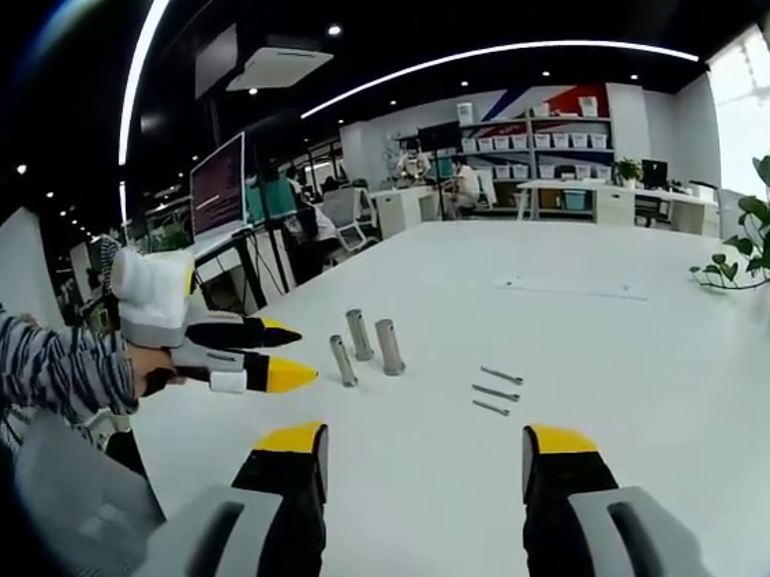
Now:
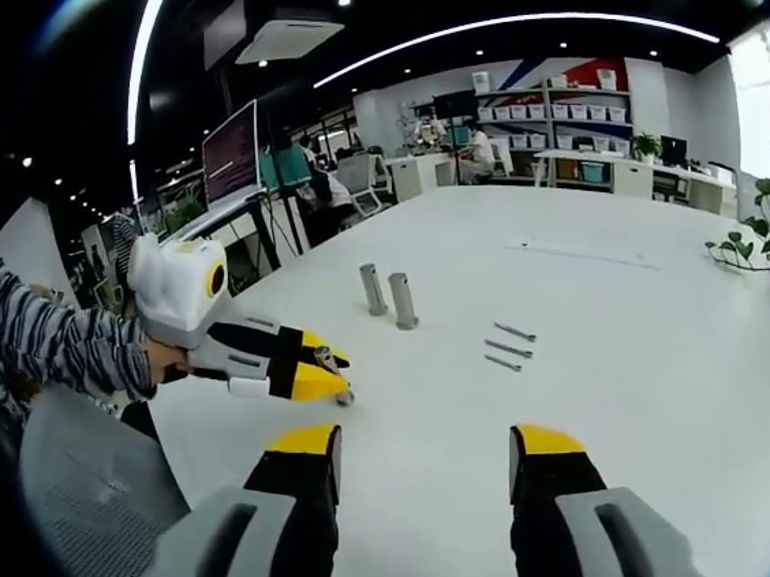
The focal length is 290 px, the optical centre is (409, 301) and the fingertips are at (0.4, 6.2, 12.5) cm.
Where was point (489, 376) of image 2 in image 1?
[477, 422]
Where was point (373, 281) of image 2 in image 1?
[359, 326]
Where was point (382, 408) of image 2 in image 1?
[370, 454]
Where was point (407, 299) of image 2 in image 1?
[393, 345]
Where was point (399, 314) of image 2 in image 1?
[385, 359]
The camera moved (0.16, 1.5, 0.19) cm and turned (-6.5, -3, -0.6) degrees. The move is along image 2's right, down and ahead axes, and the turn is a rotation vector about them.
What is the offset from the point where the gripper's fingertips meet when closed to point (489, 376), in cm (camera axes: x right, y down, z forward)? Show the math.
Same point in image 1: (477, 422)
Lens distortion: too large to triangulate
Depth by eye ≈ 24.8 cm
Right of the camera ≈ 7.2 cm
Down from the camera ≈ 6.8 cm
Offset = (right, down, depth) - fingertips = (7.2, 6.8, 24.8) - (0.4, 6.2, 12.5) = (6.8, 0.6, 12.3) cm
Between the fingers? no
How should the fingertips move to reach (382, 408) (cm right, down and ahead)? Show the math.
Same point in image 1: (370, 454)
Lens distortion: too large to triangulate
Depth by eye ≈ 23.8 cm
Right of the camera ≈ -2.3 cm
Down from the camera ≈ 9.3 cm
Offset = (right, down, depth) - fingertips = (-2.3, 9.3, 23.8) - (0.4, 6.2, 12.5) = (-2.7, 3.1, 11.3) cm
Between the fingers? no
